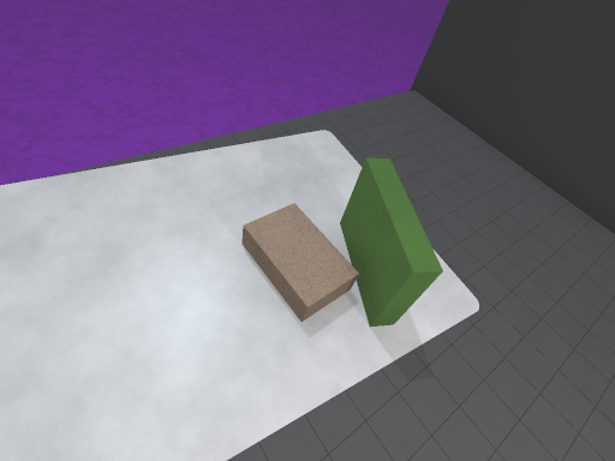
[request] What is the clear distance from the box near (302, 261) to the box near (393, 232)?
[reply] 0.011 m
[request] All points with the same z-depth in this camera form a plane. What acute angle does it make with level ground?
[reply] 41°
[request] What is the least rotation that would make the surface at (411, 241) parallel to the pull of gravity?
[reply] 90°
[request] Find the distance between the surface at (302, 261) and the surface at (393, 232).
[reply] 0.106 m
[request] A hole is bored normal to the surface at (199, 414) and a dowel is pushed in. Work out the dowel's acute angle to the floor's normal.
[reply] 0°
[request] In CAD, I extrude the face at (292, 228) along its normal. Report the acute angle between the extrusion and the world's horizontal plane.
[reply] 90°
